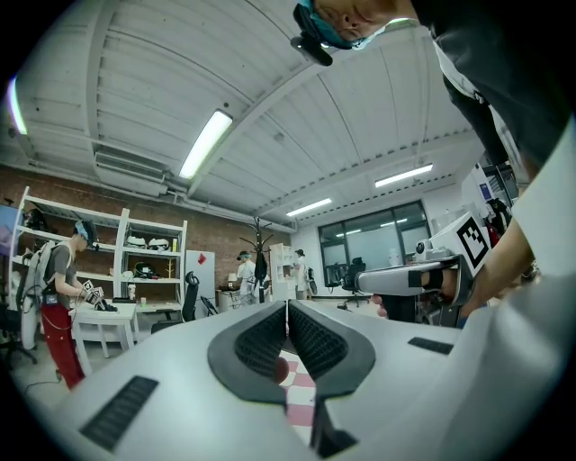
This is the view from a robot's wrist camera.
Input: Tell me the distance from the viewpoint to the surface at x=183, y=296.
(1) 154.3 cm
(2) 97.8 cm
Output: (1) 154.3 cm
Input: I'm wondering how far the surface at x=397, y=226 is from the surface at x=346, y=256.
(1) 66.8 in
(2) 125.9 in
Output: (1) 66.8 in
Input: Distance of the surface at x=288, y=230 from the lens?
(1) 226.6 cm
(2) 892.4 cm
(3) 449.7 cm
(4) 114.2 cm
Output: (3) 449.7 cm
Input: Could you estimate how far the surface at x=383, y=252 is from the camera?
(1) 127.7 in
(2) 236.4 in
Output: (1) 127.7 in
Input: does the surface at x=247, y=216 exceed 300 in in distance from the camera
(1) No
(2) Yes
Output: (1) No
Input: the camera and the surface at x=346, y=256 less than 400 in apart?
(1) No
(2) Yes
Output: (2) Yes
